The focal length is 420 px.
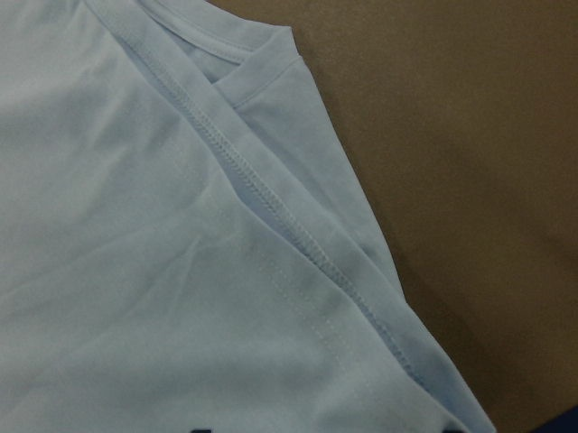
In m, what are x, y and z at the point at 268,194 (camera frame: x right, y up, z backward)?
(-0.010, 0.010, -0.191)

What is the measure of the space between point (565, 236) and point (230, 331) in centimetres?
14.2

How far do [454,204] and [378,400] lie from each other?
0.278 feet

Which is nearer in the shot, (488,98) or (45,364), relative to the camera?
(488,98)

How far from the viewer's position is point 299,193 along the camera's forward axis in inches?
7.37

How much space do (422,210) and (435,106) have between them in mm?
47

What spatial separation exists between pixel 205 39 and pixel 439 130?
130 millimetres

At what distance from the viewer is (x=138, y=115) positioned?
21.8 centimetres

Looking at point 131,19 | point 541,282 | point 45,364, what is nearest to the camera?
point 541,282

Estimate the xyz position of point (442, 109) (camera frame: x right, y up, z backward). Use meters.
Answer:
(0.066, 0.046, -0.183)

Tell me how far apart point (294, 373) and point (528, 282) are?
0.329 ft

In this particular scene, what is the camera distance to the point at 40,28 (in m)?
0.252

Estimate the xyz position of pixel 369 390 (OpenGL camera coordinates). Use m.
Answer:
(0.032, -0.069, -0.165)

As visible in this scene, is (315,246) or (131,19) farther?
(131,19)

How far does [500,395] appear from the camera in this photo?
0.157 metres

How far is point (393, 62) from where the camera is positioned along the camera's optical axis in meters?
0.193

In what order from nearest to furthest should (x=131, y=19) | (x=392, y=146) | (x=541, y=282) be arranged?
(x=541, y=282)
(x=392, y=146)
(x=131, y=19)

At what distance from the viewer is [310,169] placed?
193mm

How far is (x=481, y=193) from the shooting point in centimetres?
17.2

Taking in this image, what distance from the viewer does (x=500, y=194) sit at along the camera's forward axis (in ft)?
0.557

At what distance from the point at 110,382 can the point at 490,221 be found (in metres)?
0.185

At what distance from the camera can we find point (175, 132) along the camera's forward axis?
21.1 cm
